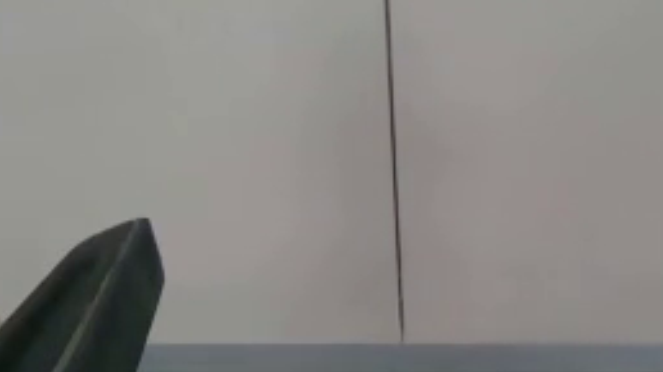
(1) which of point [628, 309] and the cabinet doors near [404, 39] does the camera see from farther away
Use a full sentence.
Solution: Given point [628, 309] and the cabinet doors near [404, 39], the farther one from the lens is point [628, 309].
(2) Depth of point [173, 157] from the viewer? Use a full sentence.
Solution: The depth of point [173, 157] is 73 cm.
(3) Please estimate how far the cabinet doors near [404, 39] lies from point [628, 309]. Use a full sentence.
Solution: Point [628, 309] lies at a distance from the cabinet doors near [404, 39] of about 37 cm.
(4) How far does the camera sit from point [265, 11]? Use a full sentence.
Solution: Point [265, 11] is at a depth of 64 cm.
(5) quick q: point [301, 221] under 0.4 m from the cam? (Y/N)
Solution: N.
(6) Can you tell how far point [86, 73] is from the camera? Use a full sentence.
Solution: Point [86, 73] sits 68 cm from the camera.
